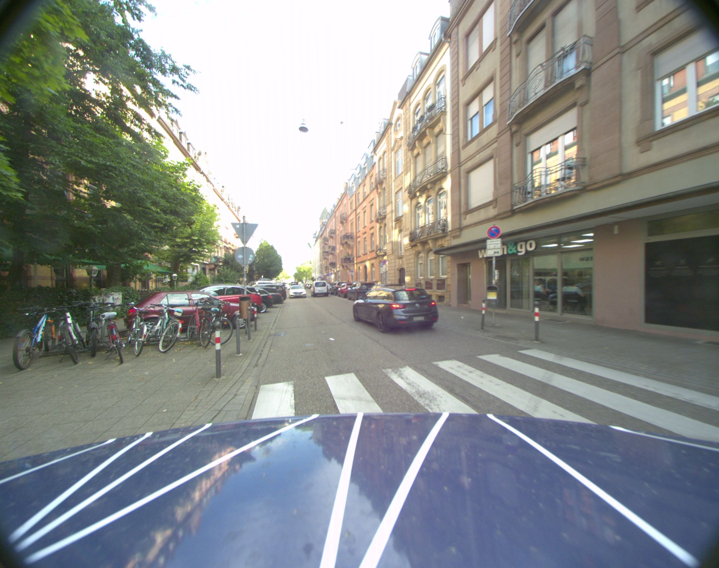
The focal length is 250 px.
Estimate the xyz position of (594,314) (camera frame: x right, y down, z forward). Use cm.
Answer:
(698, 81, 754)

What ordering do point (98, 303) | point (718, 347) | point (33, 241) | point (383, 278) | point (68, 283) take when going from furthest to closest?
1. point (383, 278)
2. point (68, 283)
3. point (98, 303)
4. point (33, 241)
5. point (718, 347)

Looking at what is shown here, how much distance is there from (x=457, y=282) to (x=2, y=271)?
16.9 meters

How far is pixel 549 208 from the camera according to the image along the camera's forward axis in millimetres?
8934

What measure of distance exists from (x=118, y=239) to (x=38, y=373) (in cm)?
457

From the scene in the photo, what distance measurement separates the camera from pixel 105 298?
9.75 meters

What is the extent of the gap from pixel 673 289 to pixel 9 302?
16.9 metres

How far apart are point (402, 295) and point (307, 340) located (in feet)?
10.6

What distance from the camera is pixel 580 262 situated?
492 inches

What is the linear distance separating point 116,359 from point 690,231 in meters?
14.9

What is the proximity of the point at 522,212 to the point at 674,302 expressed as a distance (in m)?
5.00

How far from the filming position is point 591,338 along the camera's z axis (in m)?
6.65

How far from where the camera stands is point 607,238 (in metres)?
7.19

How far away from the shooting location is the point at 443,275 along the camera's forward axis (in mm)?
16035

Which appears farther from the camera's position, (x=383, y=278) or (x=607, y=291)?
(x=383, y=278)

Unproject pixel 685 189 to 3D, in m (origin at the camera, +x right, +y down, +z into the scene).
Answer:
(7.49, -2.24, 5.82)

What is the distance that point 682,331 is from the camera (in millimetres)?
5872

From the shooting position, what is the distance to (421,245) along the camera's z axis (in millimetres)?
17328

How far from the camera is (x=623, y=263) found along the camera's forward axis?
22.4ft

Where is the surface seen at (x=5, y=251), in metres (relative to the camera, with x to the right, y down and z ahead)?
(-8.05, -0.80, 5.72)

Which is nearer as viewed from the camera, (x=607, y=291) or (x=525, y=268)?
(x=607, y=291)

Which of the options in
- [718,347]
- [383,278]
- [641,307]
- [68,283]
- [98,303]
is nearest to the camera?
[718,347]

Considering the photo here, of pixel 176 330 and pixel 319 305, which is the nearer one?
pixel 176 330
